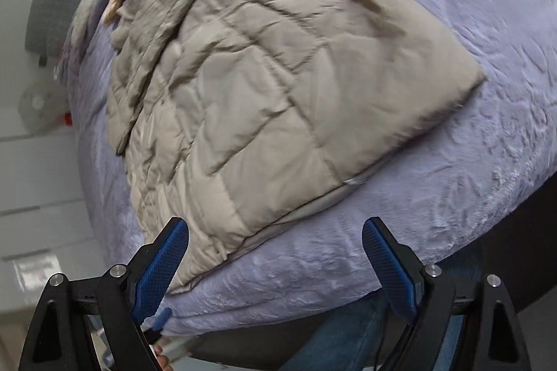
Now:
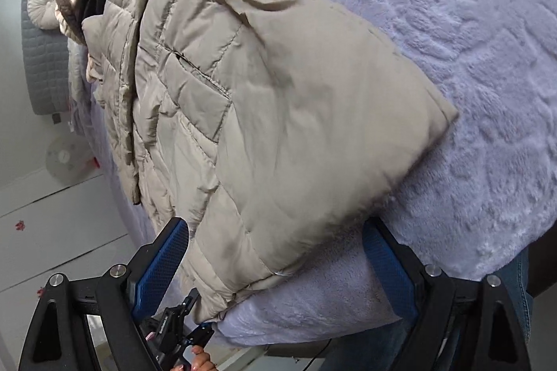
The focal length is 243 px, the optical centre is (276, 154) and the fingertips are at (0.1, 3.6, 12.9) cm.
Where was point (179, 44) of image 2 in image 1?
out of view
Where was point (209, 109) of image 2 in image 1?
[298, 45]
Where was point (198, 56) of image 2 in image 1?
[295, 7]
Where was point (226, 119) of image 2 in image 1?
[316, 55]
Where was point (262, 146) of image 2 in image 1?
[361, 71]
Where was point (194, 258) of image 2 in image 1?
[207, 196]
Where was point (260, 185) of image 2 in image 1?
[353, 99]
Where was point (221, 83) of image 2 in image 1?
[317, 30]
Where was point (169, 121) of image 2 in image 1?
[232, 55]
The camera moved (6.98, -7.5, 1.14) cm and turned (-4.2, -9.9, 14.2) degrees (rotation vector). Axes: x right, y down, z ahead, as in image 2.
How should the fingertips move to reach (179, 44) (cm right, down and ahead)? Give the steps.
Match in image 1: out of view, so can't triangulate
Estimated depth ≈ 18.5 cm
Right of the camera ≈ -8.5 cm
Down from the camera ≈ -9.7 cm
From the fingertips = (right, down, depth) - fingertips = (-8.5, -9.7, 18.5) - (0.1, 3.6, 12.9) = (-8.6, -13.3, 5.6) cm
Between the fingers? no
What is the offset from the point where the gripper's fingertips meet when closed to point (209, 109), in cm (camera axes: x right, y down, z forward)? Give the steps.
Match in image 1: (298, 45)
Lens distortion: small
Without the rotation = (298, 45) rotated by (4.2, 9.9, -14.2) degrees = (311, 13)
Parallax in x = 311 - 209 = 102 px
Pixels from centre = 311 - 276 = 35 px
Depth = (focal length * move right - pixels from centre * move ahead) / parallax = (243 * 6.98 - 35 * 1.14) / 102 = (1696.14 - 39.9) / 102 = 1656.24 / 102 = 16.2 cm
Right of the camera ≈ -4.7 cm
Down from the camera ≈ -3.2 cm
From the fingertips = (right, down, depth) - fingertips = (-4.7, -3.2, 16.2) - (0.1, 3.6, 12.9) = (-4.8, -6.8, 3.3) cm
Between the fingers? no
